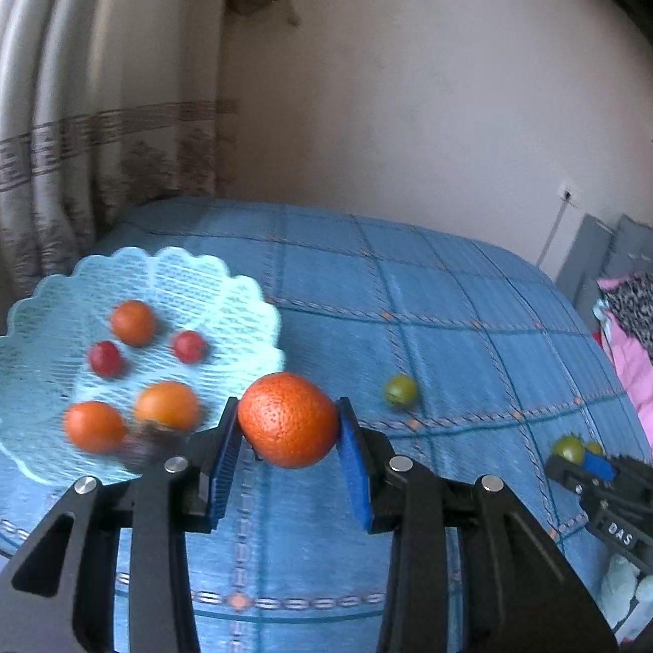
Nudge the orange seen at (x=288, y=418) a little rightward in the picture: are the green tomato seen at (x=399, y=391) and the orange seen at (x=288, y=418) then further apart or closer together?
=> closer together
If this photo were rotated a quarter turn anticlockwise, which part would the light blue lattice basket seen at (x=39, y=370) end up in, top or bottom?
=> bottom
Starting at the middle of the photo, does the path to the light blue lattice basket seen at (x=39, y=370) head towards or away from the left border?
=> towards
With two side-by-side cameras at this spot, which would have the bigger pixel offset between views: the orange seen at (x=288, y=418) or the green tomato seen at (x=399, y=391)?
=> the orange
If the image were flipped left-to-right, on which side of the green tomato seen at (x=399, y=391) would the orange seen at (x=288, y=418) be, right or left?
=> right
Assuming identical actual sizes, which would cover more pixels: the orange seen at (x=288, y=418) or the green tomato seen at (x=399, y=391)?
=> the orange
